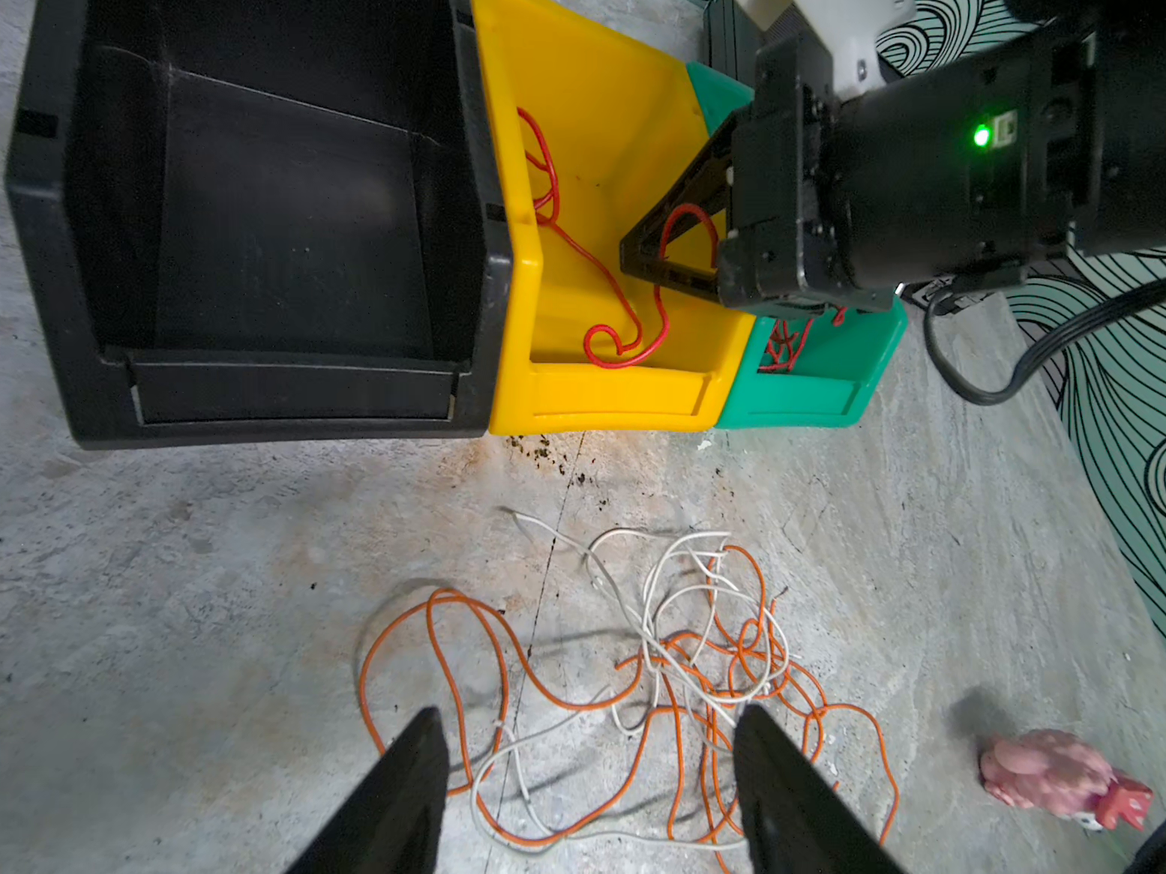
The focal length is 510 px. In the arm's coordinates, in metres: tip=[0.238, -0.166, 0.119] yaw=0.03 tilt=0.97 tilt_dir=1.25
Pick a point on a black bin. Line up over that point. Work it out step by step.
Black bin: pixel (253, 185)
Spot straight below the gripper: (443, 706)
Gap right in the picture ≈ -0.103 m
Gap up in the picture ≈ 0.189 m
Picture right, in the arm's axes = (cos(yaw), sin(yaw)) = (cos(0.03), sin(0.03)) = (1.000, 0.030)
Picture up, in the arm's axes = (-sin(yaw), cos(yaw)) = (-0.030, 1.000)
Move = gap right × picture right + gap up × picture up = -0.103 × (1.000, 0.030) + 0.189 × (-0.030, 1.000) = (-0.109, 0.186) m
New position = tip + move = (0.238, -0.166) + (-0.109, 0.186) = (0.129, 0.020) m
Distance to move = √((-0.109)² + 0.186²) = 0.216 m
Lined up to begin with (within 0.02 m)? 0.216 ≥ 0.02, so no
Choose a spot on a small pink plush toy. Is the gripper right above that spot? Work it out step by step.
Small pink plush toy: pixel (1043, 769)
Spot straight below the gripper: (443, 706)
Gap right in the picture ≈ 0.314 m
Gap up in the picture ≈ -0.035 m
Picture right, in the arm's axes = (cos(yaw), sin(yaw)) = (cos(0.03), sin(0.03)) = (1.000, 0.030)
Picture up, in the arm's axes = (-sin(yaw), cos(yaw)) = (-0.030, 1.000)
Move = gap right × picture right + gap up × picture up = 0.314 × (1.000, 0.030) + (-0.035) × (-0.030, 1.000) = (0.315, -0.026) m
New position = tip + move = (0.238, -0.166) + (0.315, -0.026) = (0.553, -0.192) m
Distance to move = √(0.315² + (-0.026)²) = 0.316 m
Lined up (within 0.02 m)? 0.316 ≥ 0.02, so no
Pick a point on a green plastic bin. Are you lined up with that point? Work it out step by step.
Green plastic bin: pixel (822, 394)
Spot straight below the gripper: (443, 706)
Gap right in the picture ≈ 0.192 m
Gap up in the picture ≈ 0.148 m
Picture right, in the arm's axes = (cos(yaw), sin(yaw)) = (cos(0.03), sin(0.03)) = (1.000, 0.030)
Picture up, in the arm's axes = (-sin(yaw), cos(yaw)) = (-0.030, 1.000)
Move = gap right × picture right + gap up × picture up = 0.192 × (1.000, 0.030) + 0.148 × (-0.030, 1.000) = (0.188, 0.154) m
New position = tip + move = (0.238, -0.166) + (0.188, 0.154) = (0.426, -0.012) m
Distance to move = √(0.188² + 0.154²) = 0.243 m
Lined up (within 0.02 m)? 0.243 ≥ 0.02, so no
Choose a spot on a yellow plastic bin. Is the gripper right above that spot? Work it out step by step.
Yellow plastic bin: pixel (608, 94)
Spot straight below the gripper: (443, 706)
Gap right in the picture ≈ 0.042 m
Gap up in the picture ≈ 0.273 m
Picture right, in the arm's axes = (cos(yaw), sin(yaw)) = (cos(0.03), sin(0.03)) = (1.000, 0.030)
Picture up, in the arm's axes = (-sin(yaw), cos(yaw)) = (-0.030, 1.000)
Move = gap right × picture right + gap up × picture up = 0.042 × (1.000, 0.030) + 0.273 × (-0.030, 1.000) = (0.034, 0.274) m
New position = tip + move = (0.238, -0.166) + (0.034, 0.274) = (0.272, 0.108) m
Distance to move = √(0.034² + 0.274²) = 0.276 m
Lined up (within 0.02 m)? 0.276 ≥ 0.02, so no
